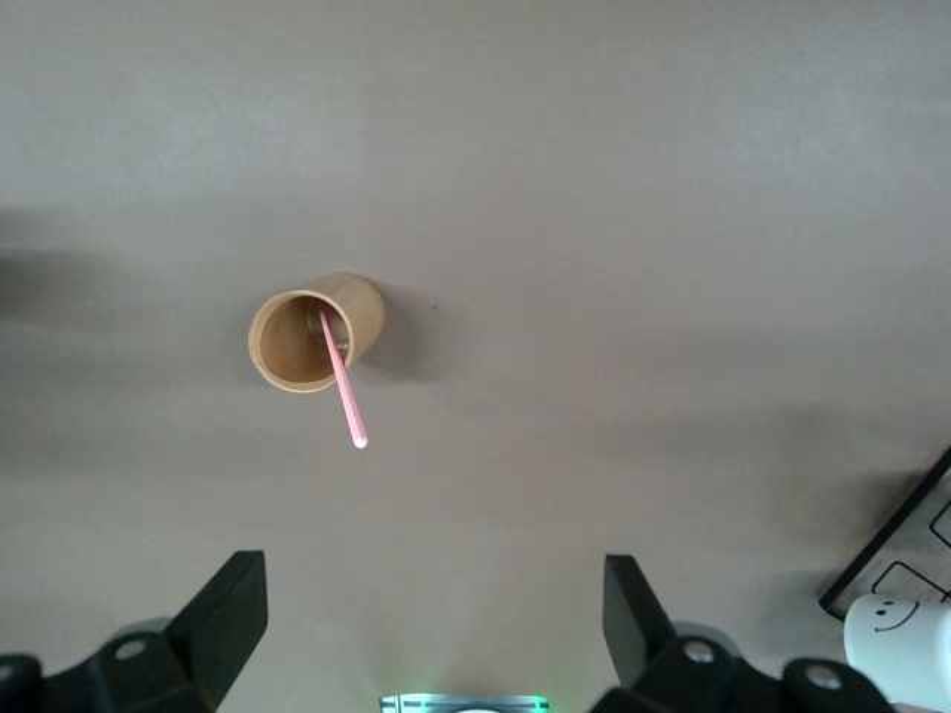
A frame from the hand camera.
If the brown cup slid a bit leftward in the camera's view, would the room between it and the gripper become smaller or larger? Larger
Which side of the gripper, right or left, faces away from the brown cup in the camera image? Right
